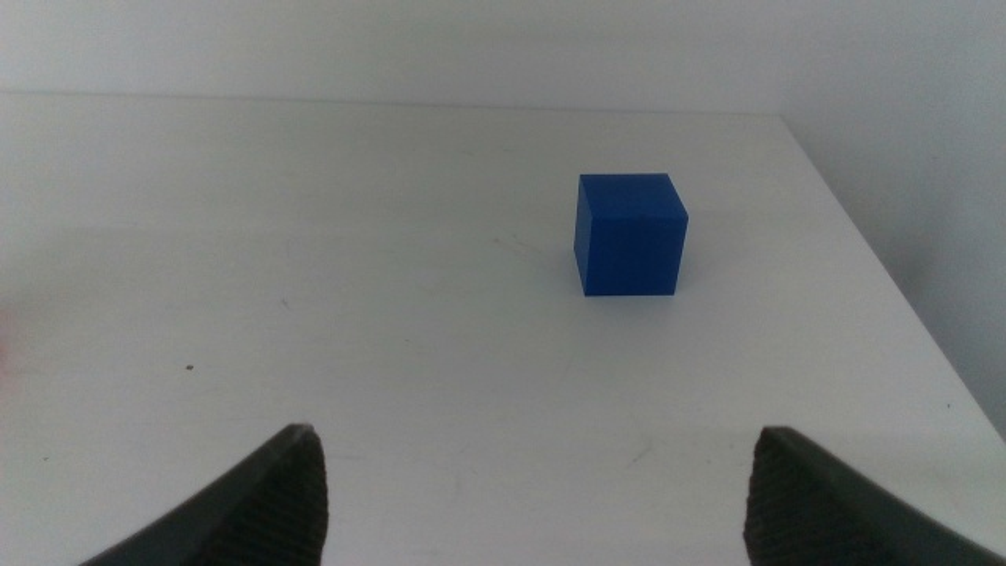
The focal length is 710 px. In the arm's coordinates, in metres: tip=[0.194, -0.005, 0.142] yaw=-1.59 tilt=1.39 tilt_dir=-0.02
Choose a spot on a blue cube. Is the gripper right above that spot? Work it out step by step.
Blue cube: pixel (631, 233)
Going straight down, the gripper lands: below the image
Error right in the image ≈ 0.063 m
Error up in the image ≈ 0.252 m
Image right, in the arm's axes = (cos(yaw), sin(yaw)) = (cos(-1.59), sin(-1.59)) = (-0.019, -1.000)
Image up, in the arm's axes = (-sin(yaw), cos(yaw)) = (1.000, -0.019)
Move = error right · image right + error up · image up = 0.063 · (-0.019, -1.000) + 0.252 · (1.000, -0.019) = (0.251, -0.068) m
Target = tip + move = (0.194, -0.005) + (0.251, -0.068) = (0.445, -0.073) m
Length of the move = √(0.251² + (-0.068)²) = 0.260 m
Lined up (within 0.02 m)? 0.260 ≥ 0.02, so no
